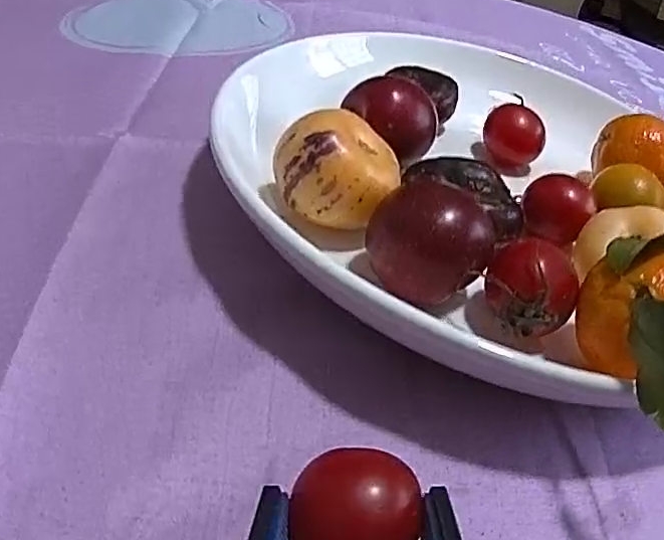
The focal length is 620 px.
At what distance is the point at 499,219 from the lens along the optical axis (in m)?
0.22

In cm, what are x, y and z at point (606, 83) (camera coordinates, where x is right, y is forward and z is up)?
(23.4, 48.4, 16.8)

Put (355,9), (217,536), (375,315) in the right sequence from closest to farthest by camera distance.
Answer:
(217,536) → (375,315) → (355,9)

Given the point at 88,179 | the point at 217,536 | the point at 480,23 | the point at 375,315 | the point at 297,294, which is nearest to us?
the point at 217,536

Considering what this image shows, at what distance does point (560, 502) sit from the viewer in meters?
0.16

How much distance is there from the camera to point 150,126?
0.29 metres

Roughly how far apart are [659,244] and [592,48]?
485mm

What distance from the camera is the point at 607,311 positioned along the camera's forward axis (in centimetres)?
17.0

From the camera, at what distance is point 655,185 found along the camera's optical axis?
0.783ft

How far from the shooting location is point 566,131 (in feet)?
1.09

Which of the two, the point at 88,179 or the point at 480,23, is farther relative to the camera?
the point at 480,23

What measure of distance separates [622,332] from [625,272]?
0.059ft

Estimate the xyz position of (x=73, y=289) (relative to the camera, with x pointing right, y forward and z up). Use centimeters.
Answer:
(-8.8, 19.7, -0.5)

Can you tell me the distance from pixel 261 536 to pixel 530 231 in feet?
0.58

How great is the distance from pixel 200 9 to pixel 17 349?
0.35 metres

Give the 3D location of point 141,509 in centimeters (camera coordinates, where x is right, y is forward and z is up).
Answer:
(-4.9, 14.3, -5.9)

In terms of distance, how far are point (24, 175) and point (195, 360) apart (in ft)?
0.43

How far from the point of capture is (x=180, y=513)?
0.14 metres

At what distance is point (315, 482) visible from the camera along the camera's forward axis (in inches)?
4.52

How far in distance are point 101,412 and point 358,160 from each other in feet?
0.37

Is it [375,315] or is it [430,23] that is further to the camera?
[430,23]

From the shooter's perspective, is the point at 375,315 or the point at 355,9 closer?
the point at 375,315

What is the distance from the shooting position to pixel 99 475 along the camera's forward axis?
0.15 m
